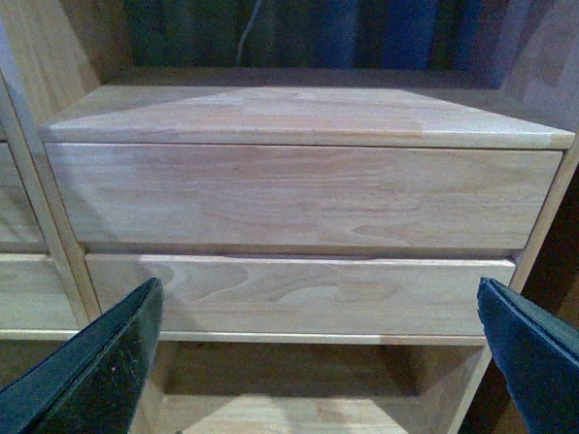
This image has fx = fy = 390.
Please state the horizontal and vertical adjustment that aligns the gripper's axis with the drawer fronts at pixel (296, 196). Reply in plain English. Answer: The alignment correction needed for the drawer fronts at pixel (296, 196) in the gripper's frame is 2 millimetres to the right and 136 millimetres down.
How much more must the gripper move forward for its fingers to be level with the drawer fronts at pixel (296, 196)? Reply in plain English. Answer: In the gripper's forward direction, the gap from the tips to the drawer fronts at pixel (296, 196) measures 300 millimetres.
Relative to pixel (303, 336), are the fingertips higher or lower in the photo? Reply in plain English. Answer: In the photo, the fingertips appear higher than pixel (303, 336).
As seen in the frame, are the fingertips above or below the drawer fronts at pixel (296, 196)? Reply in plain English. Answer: The fingertips appear below the drawer fronts at pixel (296, 196) in the frame.
